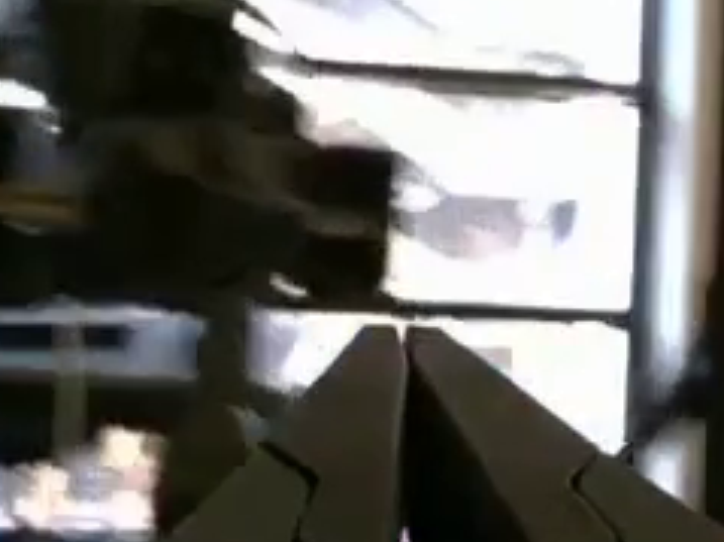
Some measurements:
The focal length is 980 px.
Based on this photo, what's the distance between the point at [464, 122] and the point at [634, 307]?
[1] 346.6 cm
[2] 88.1 cm
[3] 687.7 cm
[4] 174.7 cm
Answer:
[2] 88.1 cm
Answer this for the image: the point at [589, 7] closer to the camera than the point at [519, 392]?
[1] No
[2] Yes
Answer:
[1] No
does the camera sit more than 70 cm from the point at [283, 271]
[1] No
[2] Yes
Answer:
[1] No
How much distance separates the camera from the point at [464, 122]?
[1] 88.8 cm
[2] 656.1 cm
[3] 172.9 cm
[4] 336.8 cm
Answer:
[4] 336.8 cm
Can you see whether the point at [710, 267] or the point at [483, 398] is farther from the camera?
[1] the point at [710, 267]
[2] the point at [483, 398]
Answer:
[1] the point at [710, 267]
Not the pixel distance, the real one: how far is the point at [283, 271] from the point at [483, 398]?
[1] 16.9 cm
[2] 24.1 cm
[3] 11.8 cm
[4] 8.3 cm
Answer:
[2] 24.1 cm
